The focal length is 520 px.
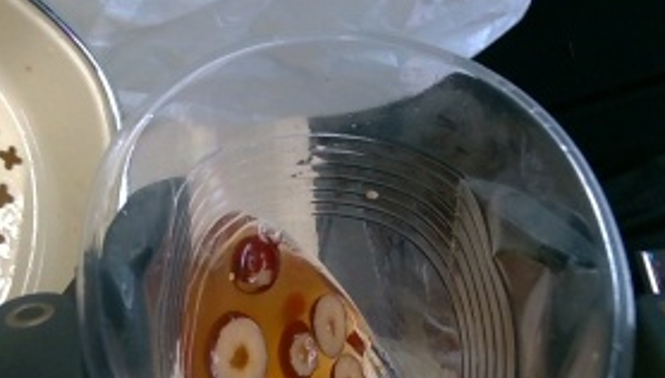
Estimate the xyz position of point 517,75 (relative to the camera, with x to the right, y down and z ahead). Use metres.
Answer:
(0.535, -0.333, 1.580)

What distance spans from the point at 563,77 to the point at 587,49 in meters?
0.092

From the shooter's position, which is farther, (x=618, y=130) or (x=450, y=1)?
(x=618, y=130)

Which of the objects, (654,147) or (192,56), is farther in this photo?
(654,147)

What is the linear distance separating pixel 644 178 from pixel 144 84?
1873 millimetres

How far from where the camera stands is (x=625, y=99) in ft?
4.838

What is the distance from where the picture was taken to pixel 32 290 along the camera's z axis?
0.457ft

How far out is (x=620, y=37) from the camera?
1453 millimetres

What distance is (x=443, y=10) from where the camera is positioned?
0.200 metres

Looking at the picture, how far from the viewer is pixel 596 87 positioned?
1.488 m

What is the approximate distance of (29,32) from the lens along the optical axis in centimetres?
14.0

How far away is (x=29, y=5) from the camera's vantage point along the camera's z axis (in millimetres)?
136

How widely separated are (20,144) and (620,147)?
1799 millimetres

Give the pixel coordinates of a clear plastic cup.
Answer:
[441, 209]

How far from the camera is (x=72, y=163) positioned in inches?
5.95

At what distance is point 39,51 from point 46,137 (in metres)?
0.026

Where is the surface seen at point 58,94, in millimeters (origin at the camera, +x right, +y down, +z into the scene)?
(-84, -29, 150)

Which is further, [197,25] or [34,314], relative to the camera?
[197,25]
